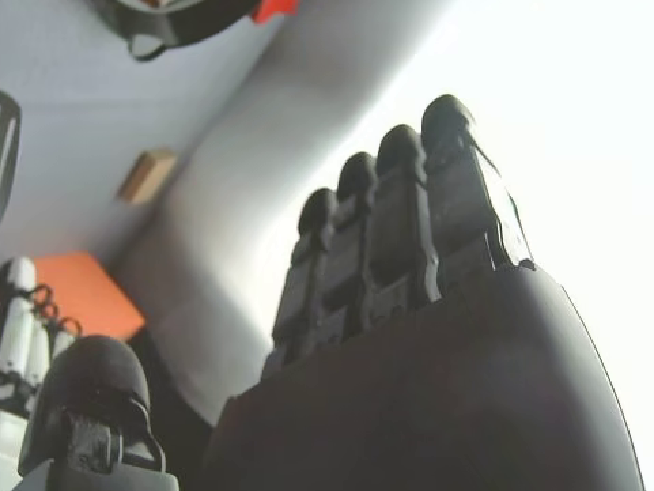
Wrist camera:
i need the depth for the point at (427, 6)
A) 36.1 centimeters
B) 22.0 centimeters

A

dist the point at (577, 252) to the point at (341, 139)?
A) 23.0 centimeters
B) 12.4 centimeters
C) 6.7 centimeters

A

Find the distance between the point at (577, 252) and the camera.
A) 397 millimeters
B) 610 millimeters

A

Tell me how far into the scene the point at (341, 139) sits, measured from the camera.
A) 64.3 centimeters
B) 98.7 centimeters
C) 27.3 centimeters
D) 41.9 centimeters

D

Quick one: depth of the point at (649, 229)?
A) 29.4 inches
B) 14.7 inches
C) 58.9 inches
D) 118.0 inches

B

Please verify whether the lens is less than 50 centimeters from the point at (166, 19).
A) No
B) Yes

B

